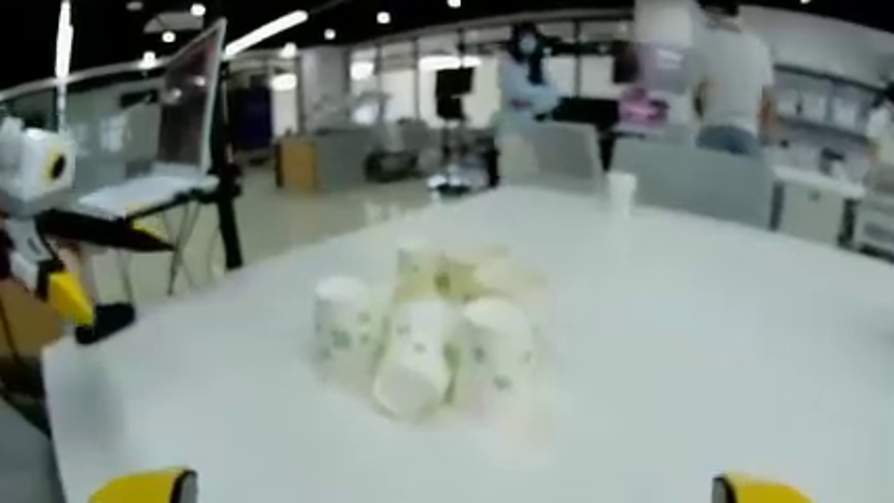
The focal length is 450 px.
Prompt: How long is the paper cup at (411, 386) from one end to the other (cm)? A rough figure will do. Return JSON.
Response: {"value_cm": 11}

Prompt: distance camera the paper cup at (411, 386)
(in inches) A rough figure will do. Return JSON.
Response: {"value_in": 13}

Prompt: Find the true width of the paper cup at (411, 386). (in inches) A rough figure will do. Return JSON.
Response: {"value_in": 2}

